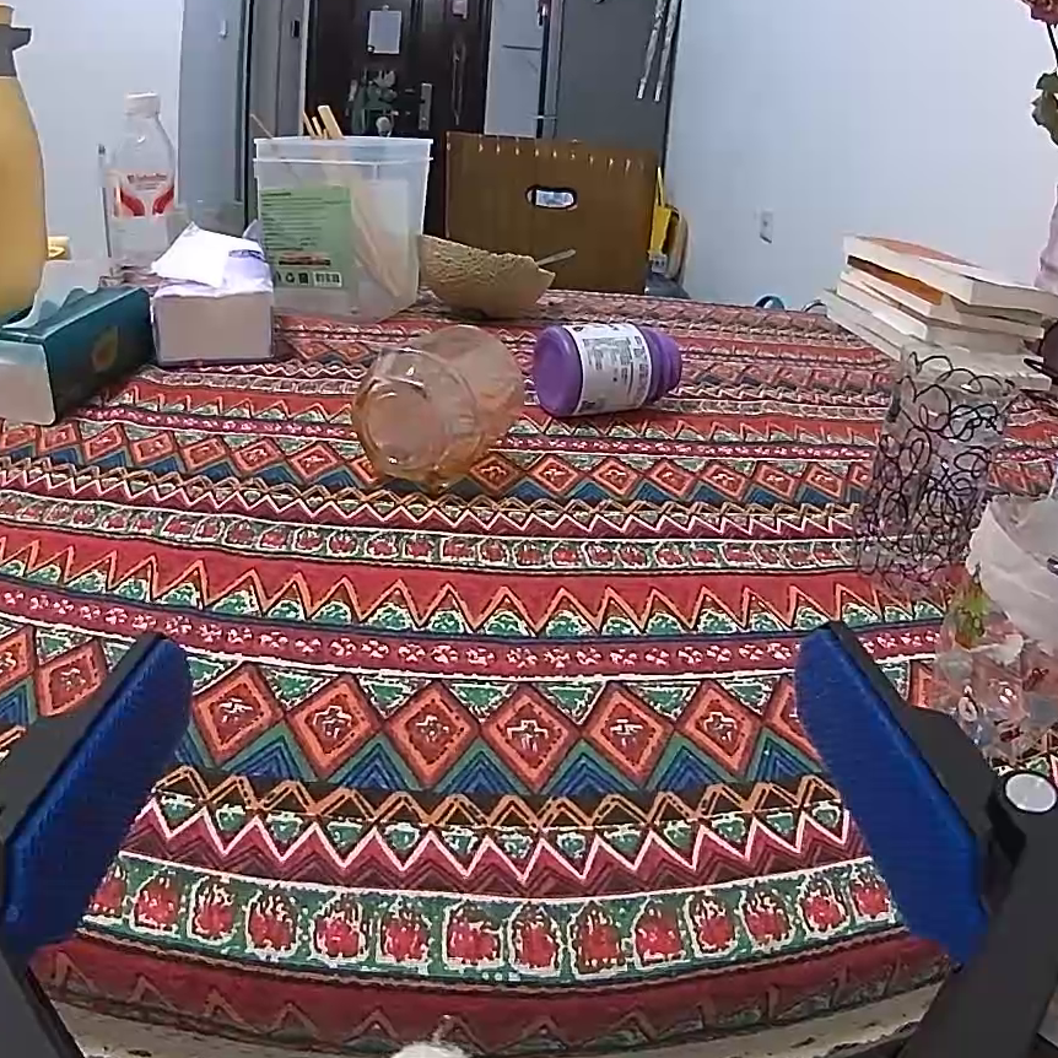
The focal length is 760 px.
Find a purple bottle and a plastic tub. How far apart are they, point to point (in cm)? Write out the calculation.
Purple bottle: pixel (582, 366), depth ≈ 49.6 cm
Plastic tub: pixel (344, 199), depth ≈ 66.7 cm
Offset across the image ≈ 25.8 cm
Depth offset = 66.7 − 49.6 = 17.1 cm
Distance = √(offset across the image² + depth offset²) = √(25.8² + 17.1²) = 31.0 cm
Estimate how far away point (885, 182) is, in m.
1.410
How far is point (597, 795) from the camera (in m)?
0.228
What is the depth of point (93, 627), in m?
0.282
